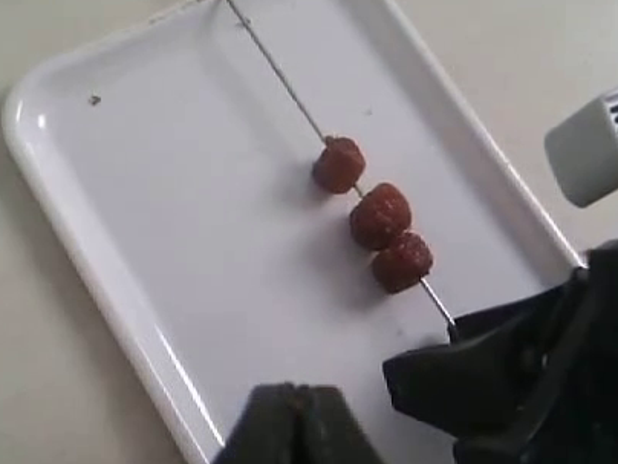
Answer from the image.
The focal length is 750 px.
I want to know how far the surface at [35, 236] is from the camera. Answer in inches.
Roughly 12.6 inches from the viewpoint.
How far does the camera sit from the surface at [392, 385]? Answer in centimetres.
That's 29.7 centimetres.
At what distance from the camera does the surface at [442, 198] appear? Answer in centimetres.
About 35.8 centimetres from the camera.
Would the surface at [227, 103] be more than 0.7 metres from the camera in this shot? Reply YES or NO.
NO.
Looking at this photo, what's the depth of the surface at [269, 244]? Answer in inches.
About 13.3 inches from the camera.
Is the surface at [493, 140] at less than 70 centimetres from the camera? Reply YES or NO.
YES.
